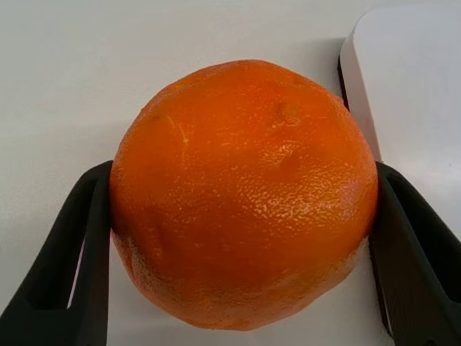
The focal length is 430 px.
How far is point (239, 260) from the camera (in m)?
0.091
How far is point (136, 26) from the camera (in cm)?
17.4
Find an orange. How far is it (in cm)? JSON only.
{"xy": [244, 181], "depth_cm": 8.9}
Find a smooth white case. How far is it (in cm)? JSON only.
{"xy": [432, 62], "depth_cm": 15.4}
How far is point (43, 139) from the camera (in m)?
0.166
